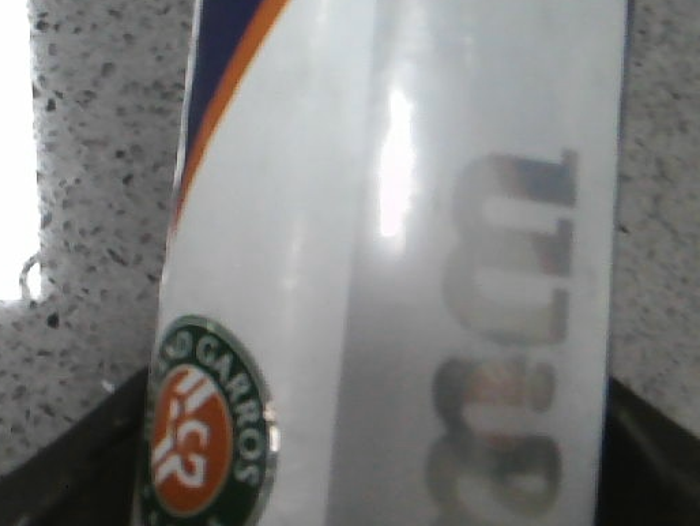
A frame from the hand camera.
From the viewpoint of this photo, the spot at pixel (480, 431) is 2.9 in away.
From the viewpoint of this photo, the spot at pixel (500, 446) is 2.9 in away.
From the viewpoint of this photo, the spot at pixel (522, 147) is 3.0 in away.
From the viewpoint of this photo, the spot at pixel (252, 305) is 2.8 in away.
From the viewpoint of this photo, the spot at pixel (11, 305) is 5.6 in away.
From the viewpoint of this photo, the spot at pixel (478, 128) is 2.9 in away.
